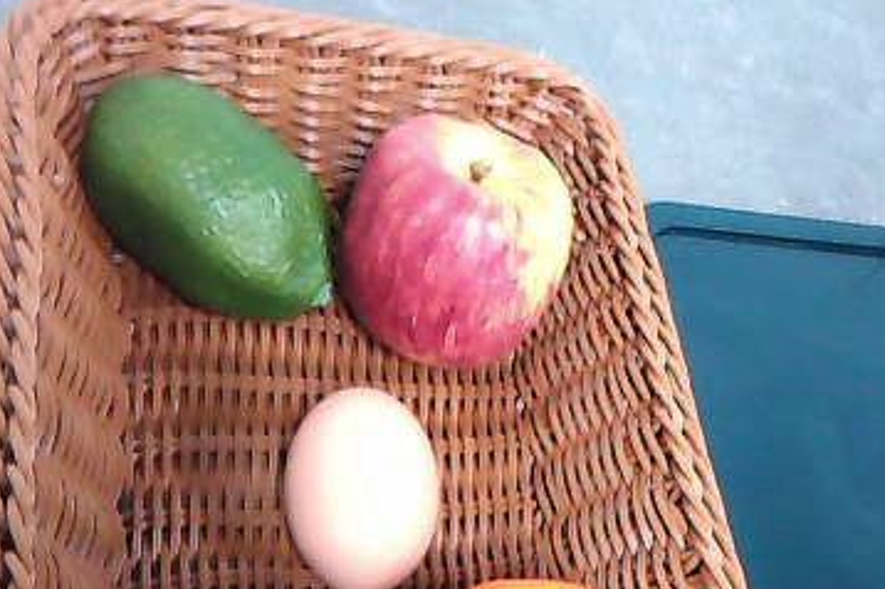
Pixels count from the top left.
The green fruit — how wide is it in reality?
a. 2.1 inches
b. 3.5 inches
Answer:
a
Tell me how far it is between the green fruit @ (x=196, y=189) and the egg @ (x=362, y=483).
a. 7.5 inches
b. 3.8 inches
c. 2.0 inches
d. 1.0 inches
Answer:
b
Determine whether the apple @ (x=461, y=211) is wider than 2 inches.
a. Yes
b. No
Answer:
a
